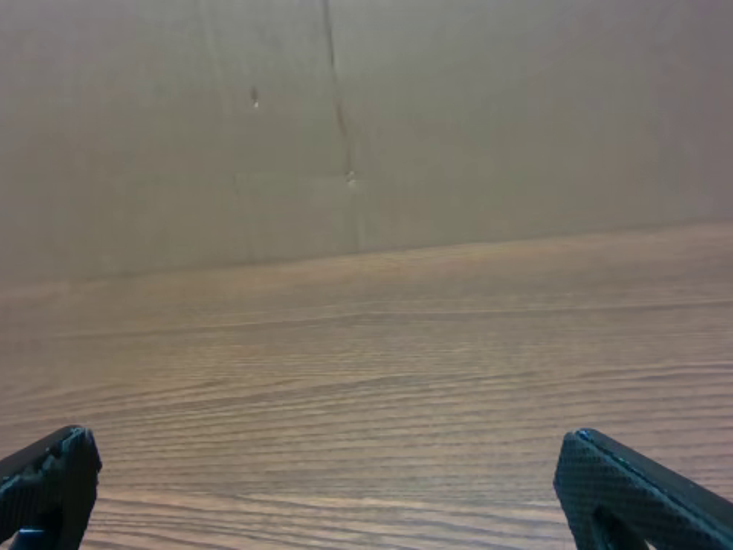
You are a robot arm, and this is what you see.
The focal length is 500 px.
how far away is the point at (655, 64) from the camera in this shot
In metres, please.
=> 0.535 m
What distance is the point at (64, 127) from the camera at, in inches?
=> 24.1 in
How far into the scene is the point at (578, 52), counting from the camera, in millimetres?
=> 536 mm
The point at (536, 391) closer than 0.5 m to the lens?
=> yes
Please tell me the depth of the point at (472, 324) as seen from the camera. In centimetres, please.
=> 46.6 cm
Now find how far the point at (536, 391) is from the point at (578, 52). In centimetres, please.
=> 37.1 cm
